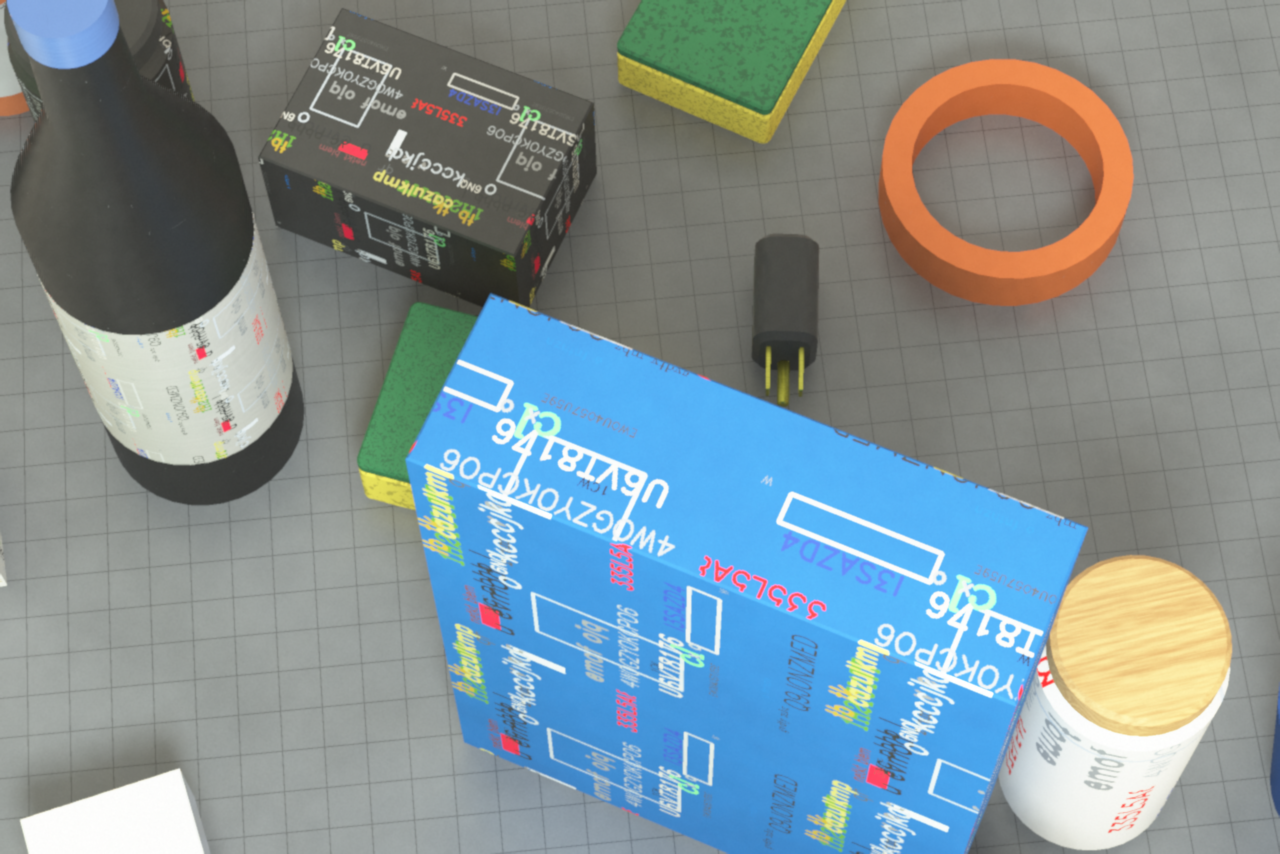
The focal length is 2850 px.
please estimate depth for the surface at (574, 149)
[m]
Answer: Approximately 1.102 meters.
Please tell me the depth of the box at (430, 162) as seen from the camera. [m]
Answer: About 1.092 meters.
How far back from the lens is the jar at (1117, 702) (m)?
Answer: 0.911 meters from the camera.
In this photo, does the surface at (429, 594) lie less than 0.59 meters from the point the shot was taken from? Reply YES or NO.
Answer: NO
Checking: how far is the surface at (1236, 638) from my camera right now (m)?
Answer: It's about 1.072 meters away.
